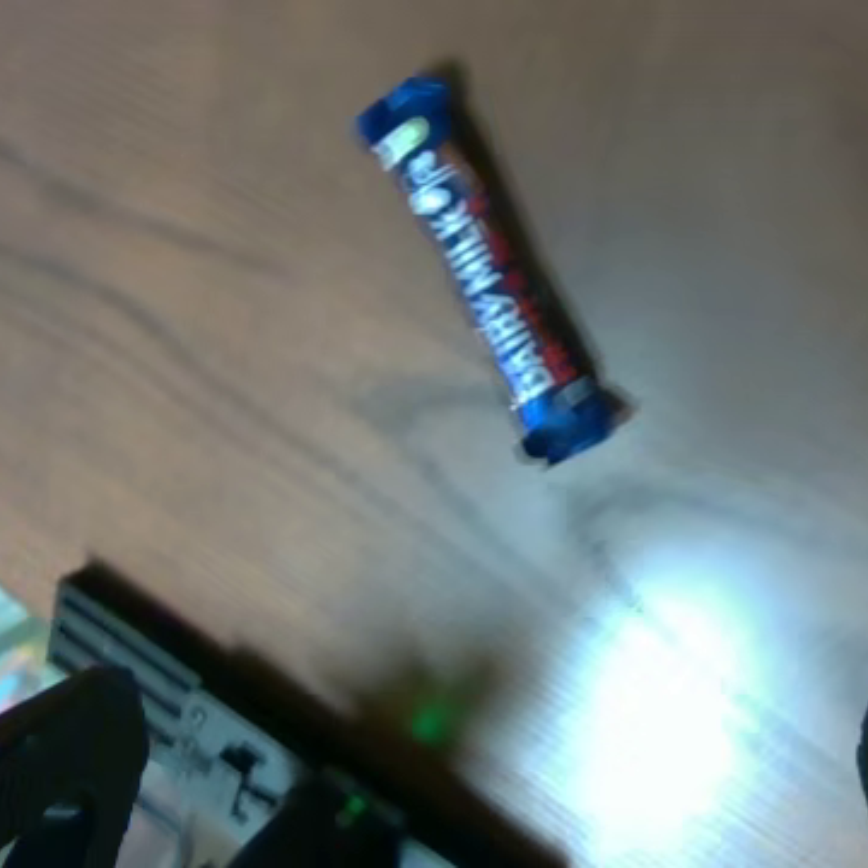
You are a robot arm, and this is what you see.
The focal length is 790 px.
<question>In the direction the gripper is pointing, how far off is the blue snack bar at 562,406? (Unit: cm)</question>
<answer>18.5</answer>
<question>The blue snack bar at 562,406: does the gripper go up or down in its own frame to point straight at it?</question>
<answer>down</answer>
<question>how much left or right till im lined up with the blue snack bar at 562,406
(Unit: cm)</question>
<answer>right 2.4</answer>
